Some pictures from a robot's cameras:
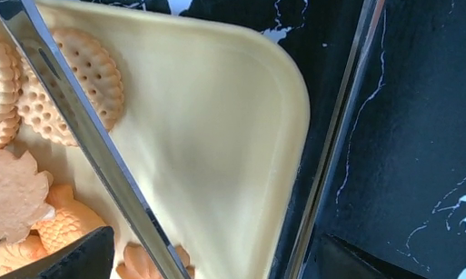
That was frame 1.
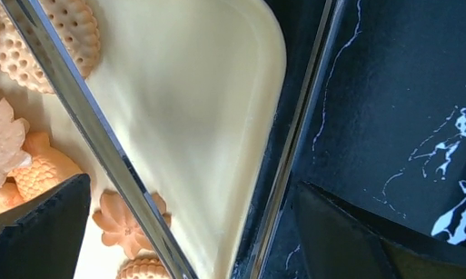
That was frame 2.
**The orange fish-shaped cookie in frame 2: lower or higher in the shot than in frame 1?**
Higher.

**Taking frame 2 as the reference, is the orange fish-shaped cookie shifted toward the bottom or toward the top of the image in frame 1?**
Toward the bottom.

